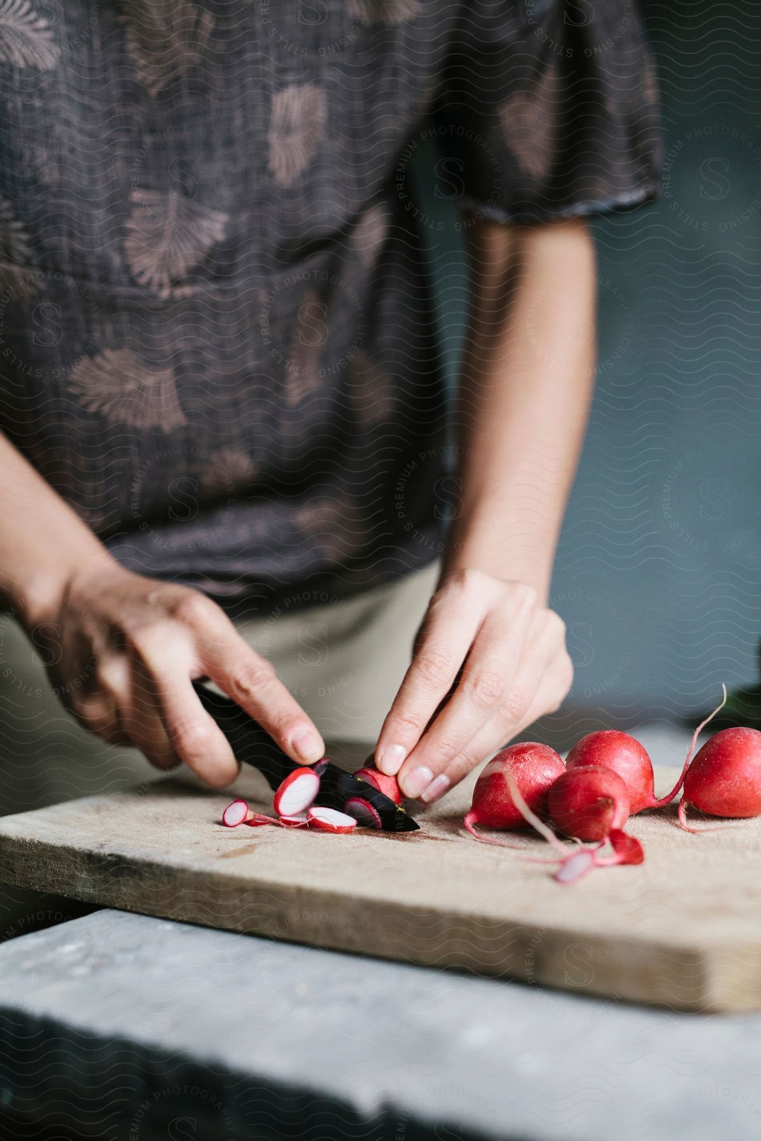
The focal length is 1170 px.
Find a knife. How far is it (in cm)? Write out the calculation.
Pixel: (282, 764)
Opposite edges: (193, 686), (416, 830)
Size in pixels = √((416 - 193)² + (830 - 686)²) = 265 px
Physical size ≈ 13.5 cm
Depth = focal length · physical size / size in pixels = 1170 · 13.5 / 265 = 59.6 cm
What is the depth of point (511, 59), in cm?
71.4
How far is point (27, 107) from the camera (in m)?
0.647
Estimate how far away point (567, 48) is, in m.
0.705
